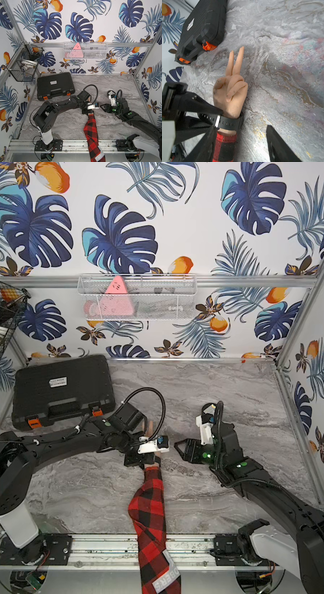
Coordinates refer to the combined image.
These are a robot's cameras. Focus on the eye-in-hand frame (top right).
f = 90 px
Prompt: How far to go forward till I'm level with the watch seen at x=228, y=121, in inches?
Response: 2.6

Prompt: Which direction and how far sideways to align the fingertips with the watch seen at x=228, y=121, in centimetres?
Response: 2.9 left

